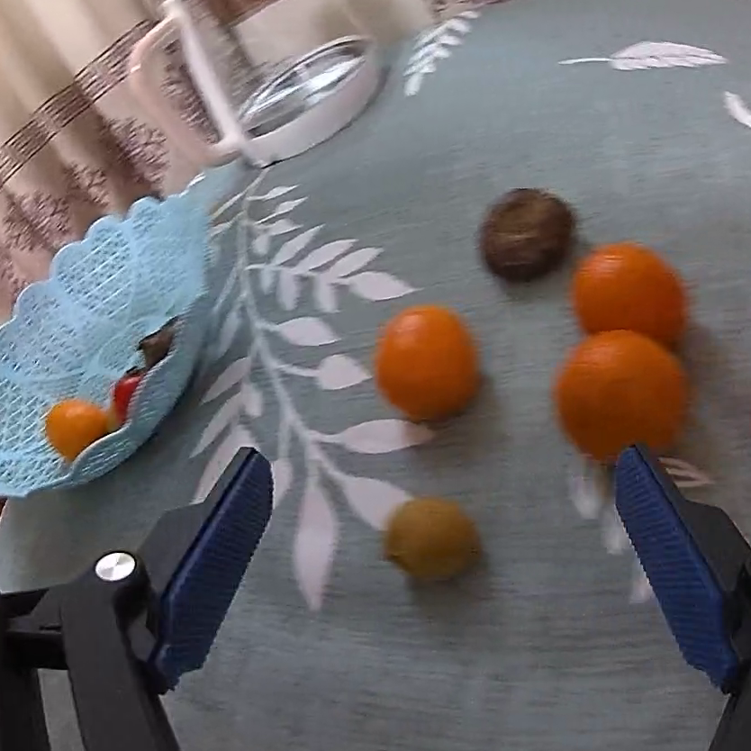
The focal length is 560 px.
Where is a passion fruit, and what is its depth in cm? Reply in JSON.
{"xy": [527, 233], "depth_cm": 22.1}
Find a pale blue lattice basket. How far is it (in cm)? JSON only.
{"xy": [87, 287], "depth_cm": 35.1}
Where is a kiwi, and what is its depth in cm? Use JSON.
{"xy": [432, 538], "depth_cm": 15.0}
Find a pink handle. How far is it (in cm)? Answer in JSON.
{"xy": [153, 94], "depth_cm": 36.7}
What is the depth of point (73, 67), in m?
0.577
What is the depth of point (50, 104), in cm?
60.5
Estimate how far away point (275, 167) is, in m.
0.441
